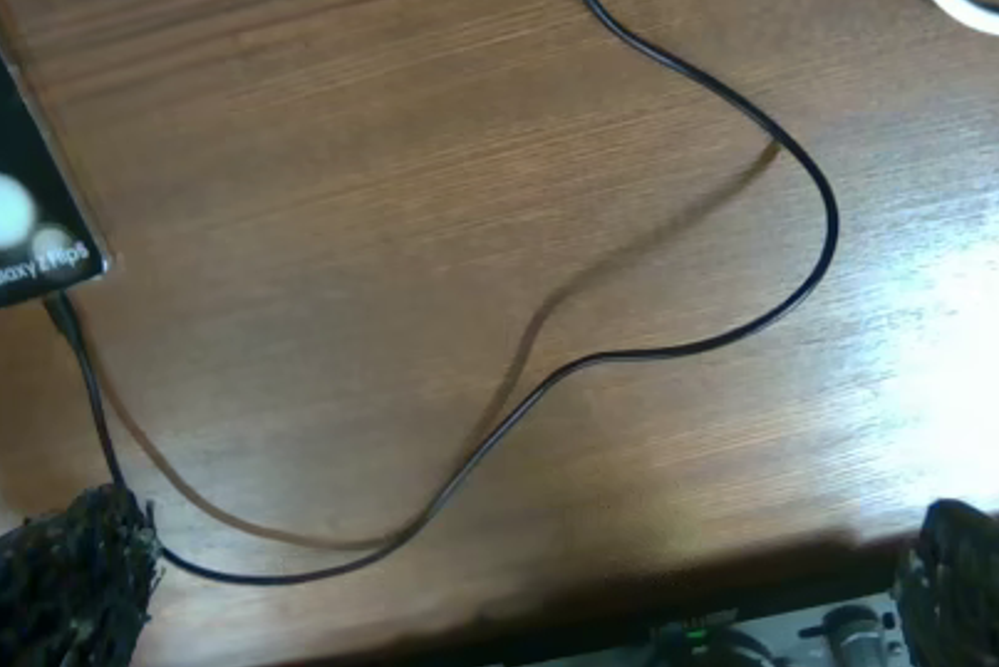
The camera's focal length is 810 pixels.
Measured along the approach axis, the fingertips are short of the lettering located at [35, 264] by 26 cm.
The horizontal offset in the image from the tool tip to the lettering located at [35, 264] is 23 cm left.
